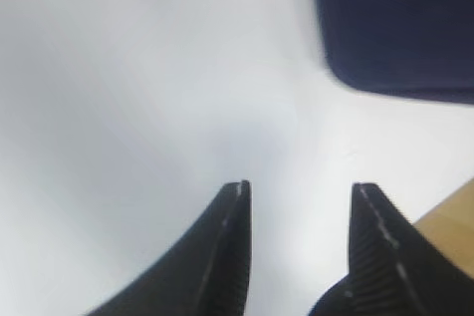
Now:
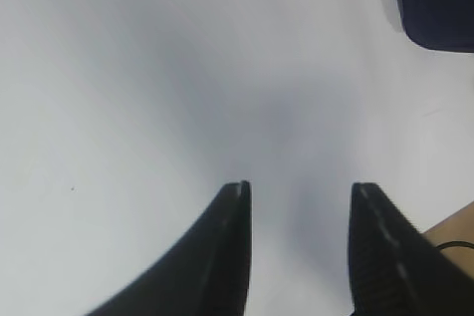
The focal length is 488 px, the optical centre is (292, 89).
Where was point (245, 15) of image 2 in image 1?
[160, 47]
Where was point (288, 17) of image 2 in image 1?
[210, 49]
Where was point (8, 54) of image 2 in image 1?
out of view
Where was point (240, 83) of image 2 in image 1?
[152, 124]
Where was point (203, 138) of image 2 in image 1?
[105, 190]
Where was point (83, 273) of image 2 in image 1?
out of view
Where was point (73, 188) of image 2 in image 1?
out of view
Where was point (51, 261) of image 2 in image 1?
out of view
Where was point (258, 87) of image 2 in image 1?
[173, 128]
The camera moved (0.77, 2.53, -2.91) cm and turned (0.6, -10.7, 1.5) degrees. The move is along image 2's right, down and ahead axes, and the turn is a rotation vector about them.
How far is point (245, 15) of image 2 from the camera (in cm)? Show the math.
Match in image 1: (160, 47)
Lens distortion: small
Without the rotation = (160, 47) rotated by (-0.6, 10.7, -1.5) degrees = (253, 56)
Disparity in y = 56 - 15 = 41 px
Pixels from centre = 56 - 89 = -33 px
Depth = (focal length * move down - pixels from centre * move ahead) / disparity = (488 * 2.53 - (-33) * (-2.91)) / 41 = (1234.64 - 96.03) / 41 = 1138.61 / 41 = 27.8 cm
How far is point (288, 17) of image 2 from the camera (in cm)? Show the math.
Match in image 1: (210, 49)
Lens distortion: small
Without the rotation = (210, 49) rotated by (-0.6, 10.7, -1.5) degrees = (301, 56)
Disparity in y = 56 - 17 = 39 px
Pixels from centre = 56 - 89 = -33 px
Depth = (focal length * move down - pixels from centre * move ahead) / disparity = (488 * 2.53 - (-33) * (-2.91)) / 39 = (1234.64 - 96.03) / 39 = 1138.61 / 39 = 29.2 cm
